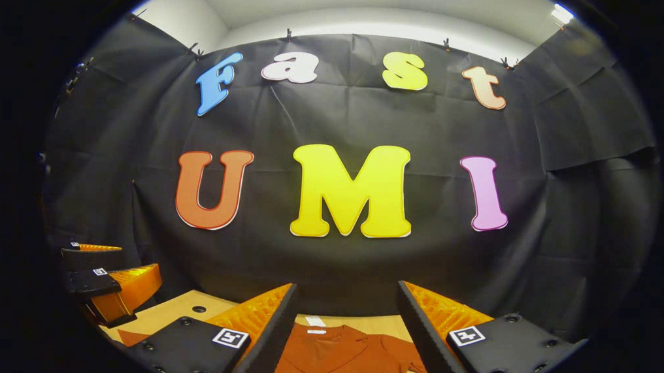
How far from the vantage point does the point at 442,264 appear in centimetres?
62.0

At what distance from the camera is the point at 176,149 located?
2.325 feet

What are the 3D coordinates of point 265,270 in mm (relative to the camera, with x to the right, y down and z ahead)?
(-234, 324, 652)

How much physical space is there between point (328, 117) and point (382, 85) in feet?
0.982

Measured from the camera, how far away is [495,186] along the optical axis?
635 mm

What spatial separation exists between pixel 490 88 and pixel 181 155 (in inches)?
58.81

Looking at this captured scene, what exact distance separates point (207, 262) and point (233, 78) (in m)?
0.883

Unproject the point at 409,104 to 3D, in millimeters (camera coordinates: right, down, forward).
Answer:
(304, -376, 749)

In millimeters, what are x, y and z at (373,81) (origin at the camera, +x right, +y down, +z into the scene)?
(167, -506, 784)

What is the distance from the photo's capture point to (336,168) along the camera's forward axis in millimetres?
687

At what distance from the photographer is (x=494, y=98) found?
2.400ft

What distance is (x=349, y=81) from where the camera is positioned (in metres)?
0.783

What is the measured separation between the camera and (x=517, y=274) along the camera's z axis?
0.561 meters

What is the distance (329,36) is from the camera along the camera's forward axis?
0.815 meters

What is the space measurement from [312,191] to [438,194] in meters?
0.427

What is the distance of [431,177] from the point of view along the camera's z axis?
67.3cm

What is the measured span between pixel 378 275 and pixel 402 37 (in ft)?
4.371

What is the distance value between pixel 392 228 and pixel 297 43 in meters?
1.052
